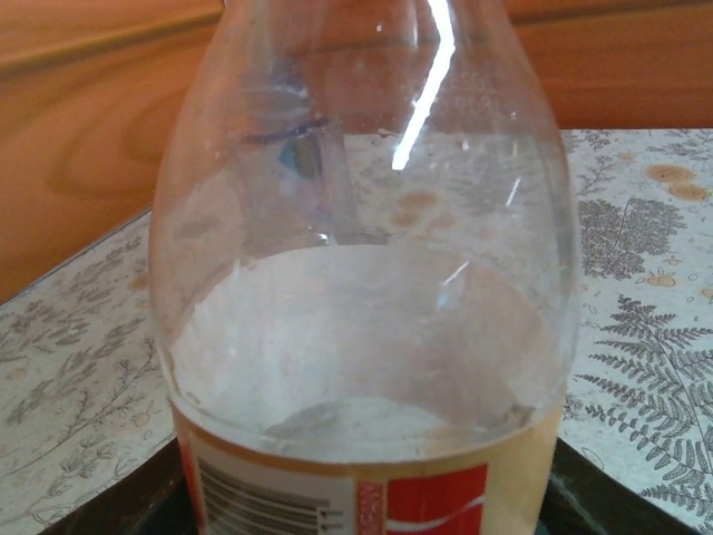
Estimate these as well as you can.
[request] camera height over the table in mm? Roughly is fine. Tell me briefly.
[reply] It's 205 mm up.
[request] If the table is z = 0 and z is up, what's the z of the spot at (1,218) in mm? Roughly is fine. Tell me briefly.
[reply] Its height is 55 mm.
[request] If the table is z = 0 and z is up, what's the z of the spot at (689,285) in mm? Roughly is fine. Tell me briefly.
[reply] It's 0 mm up.
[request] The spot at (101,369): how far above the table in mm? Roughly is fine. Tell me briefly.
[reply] Its height is 0 mm.
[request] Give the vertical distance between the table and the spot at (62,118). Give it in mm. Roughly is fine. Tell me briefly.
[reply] Its height is 122 mm.
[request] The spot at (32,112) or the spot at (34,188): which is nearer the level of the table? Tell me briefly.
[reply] The spot at (34,188) is lower.
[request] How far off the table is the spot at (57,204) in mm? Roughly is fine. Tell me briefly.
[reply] It's 42 mm up.
